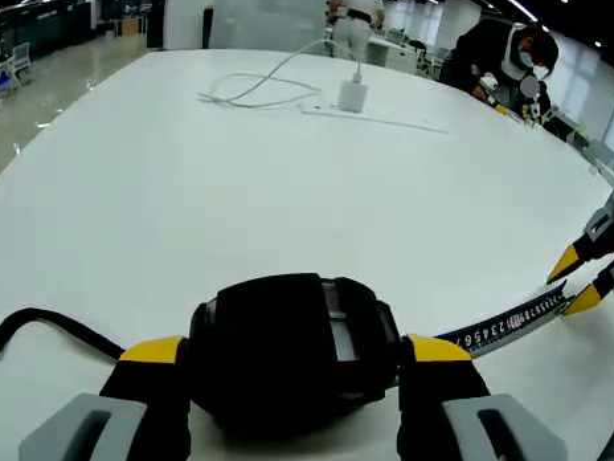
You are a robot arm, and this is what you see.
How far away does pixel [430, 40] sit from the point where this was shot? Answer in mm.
4684 millimetres
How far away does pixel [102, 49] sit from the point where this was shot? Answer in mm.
2904 millimetres
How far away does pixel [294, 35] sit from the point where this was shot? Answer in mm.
863 millimetres
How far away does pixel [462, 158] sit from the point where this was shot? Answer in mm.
412 millimetres
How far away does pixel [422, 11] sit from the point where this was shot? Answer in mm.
4460 millimetres
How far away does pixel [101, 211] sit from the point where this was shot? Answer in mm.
202 millimetres
